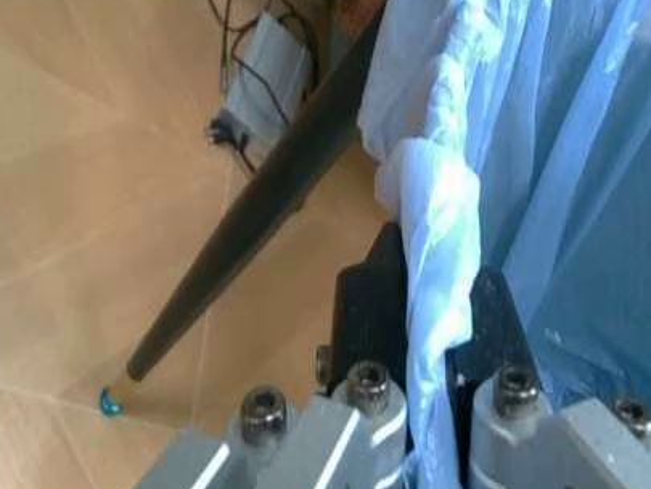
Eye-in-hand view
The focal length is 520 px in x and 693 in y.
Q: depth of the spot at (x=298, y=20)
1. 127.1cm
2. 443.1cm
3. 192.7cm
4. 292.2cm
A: 1
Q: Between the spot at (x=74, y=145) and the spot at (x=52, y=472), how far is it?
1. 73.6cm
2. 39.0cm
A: 2
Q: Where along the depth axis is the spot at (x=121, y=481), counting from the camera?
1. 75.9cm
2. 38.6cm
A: 1
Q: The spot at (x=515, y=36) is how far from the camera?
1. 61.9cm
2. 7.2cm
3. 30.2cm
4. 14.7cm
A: 4
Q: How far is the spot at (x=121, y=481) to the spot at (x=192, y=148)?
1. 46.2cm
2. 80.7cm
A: 1
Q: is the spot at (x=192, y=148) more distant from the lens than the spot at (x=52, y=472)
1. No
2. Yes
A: 2
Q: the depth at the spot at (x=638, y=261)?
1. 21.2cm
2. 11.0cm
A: 1
